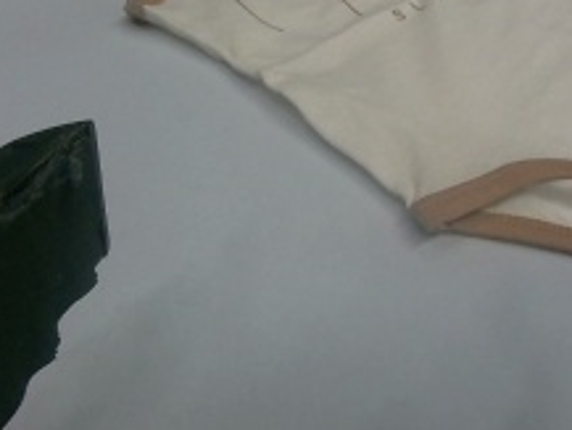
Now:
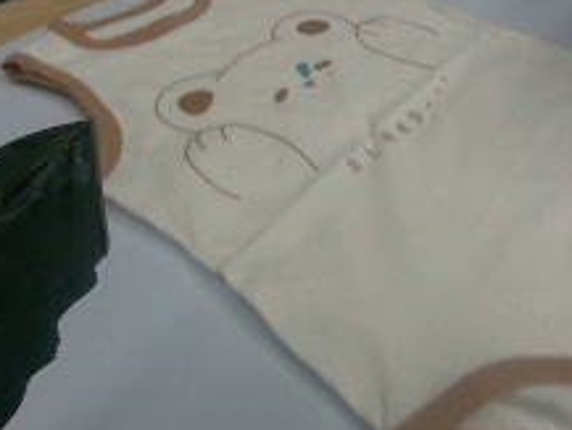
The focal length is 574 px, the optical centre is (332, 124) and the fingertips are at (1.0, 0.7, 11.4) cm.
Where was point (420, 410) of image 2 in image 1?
[453, 187]
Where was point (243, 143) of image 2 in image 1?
out of view
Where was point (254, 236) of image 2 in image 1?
[295, 55]
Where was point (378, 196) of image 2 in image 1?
[421, 37]
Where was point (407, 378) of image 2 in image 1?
[442, 165]
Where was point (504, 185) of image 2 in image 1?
[552, 38]
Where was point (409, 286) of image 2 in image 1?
[449, 101]
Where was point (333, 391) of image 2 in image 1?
[365, 170]
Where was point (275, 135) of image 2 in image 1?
out of view
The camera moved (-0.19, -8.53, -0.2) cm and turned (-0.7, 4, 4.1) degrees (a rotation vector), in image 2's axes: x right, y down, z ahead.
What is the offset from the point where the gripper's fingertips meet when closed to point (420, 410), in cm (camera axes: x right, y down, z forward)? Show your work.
In image 1: (453, 187)
Lens distortion: small
With the camera's turn undone = (453, 187) rotated by (0.7, -4, -4.1) degrees = (415, 172)
Parallax in y = 172 - 410 = -238 px
Pixels from centre = 172 - 124 = 48 px
Depth = (focal length * move down - pixels from centre * move ahead) / parallax = (574 * (-8.53) - 48 * (-0.2)) / (-238) = (-4896.22 - (-9.6)) / (-238) = -4886.62 / (-238) = 20.5 cm
Right of the camera = (x - centre x) * depth / focal length = (420 - 332) * 20.5 / 574 = 3.1 cm
Down from the camera = (y - centre y) * depth / focal length = (410 - 124) * 20.5 / 574 = 10.2 cm
Offset = (right, down, depth) - fingertips = (3.1, 10.2, 20.5) - (1.0, 0.7, 11.4) = (2.1, 9.5, 9.1) cm
Between the fingers? no
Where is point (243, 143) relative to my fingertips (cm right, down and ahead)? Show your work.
In image 1: out of view, so can't triangulate
Depth ~ 31.7 cm
Right of the camera = (x - centre x) * depth / focal length = (243 - 332) * 31.7 / 574 = -4.9 cm
Down from the camera = (y - centre y) * depth / focal length = (143 - 124) * 31.7 / 574 = 1.0 cm
Offset = (right, down, depth) - fingertips = (-4.9, 1.0, 31.7) - (1.0, 0.7, 11.4) = (-5.9, 0.3, 20.3) cm
Between the fingers? no
